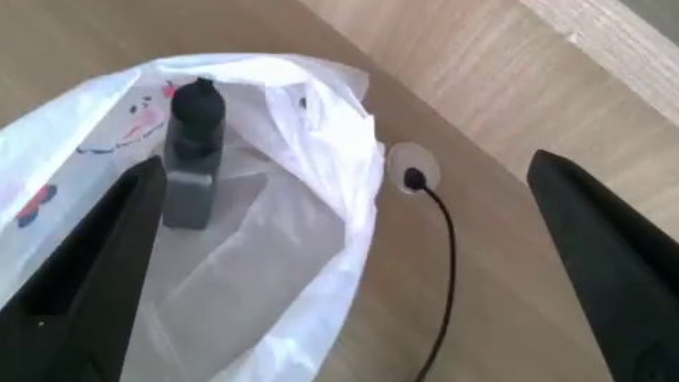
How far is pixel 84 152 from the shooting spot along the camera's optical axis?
0.248 m

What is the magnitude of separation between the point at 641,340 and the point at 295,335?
197 millimetres

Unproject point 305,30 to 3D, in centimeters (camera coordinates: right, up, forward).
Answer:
(-3.2, 14.6, 41.5)

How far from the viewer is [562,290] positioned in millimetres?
420

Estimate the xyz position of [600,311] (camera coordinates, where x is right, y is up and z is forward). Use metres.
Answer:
(0.051, -0.024, 0.094)

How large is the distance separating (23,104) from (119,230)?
30.9 centimetres

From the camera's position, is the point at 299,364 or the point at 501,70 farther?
the point at 501,70

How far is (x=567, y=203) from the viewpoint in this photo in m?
0.104

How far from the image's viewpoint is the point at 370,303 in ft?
1.186

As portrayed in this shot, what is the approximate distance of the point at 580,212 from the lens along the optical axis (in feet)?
0.324

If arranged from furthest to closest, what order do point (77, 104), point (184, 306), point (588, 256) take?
point (184, 306) > point (77, 104) > point (588, 256)

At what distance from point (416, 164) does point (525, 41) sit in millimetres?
134

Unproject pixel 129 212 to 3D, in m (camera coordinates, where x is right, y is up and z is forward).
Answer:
(-0.042, -0.004, 0.089)

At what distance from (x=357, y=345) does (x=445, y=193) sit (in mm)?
159

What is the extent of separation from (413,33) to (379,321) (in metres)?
0.235

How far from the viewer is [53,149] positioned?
8.83 inches

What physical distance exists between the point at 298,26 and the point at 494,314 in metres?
0.303

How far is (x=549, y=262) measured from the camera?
1.401ft

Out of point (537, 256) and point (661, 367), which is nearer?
point (661, 367)

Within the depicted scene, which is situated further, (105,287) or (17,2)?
(17,2)

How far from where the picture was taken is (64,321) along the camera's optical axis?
0.066 metres

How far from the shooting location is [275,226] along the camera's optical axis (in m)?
0.324

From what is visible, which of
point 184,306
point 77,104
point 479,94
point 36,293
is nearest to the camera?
point 36,293
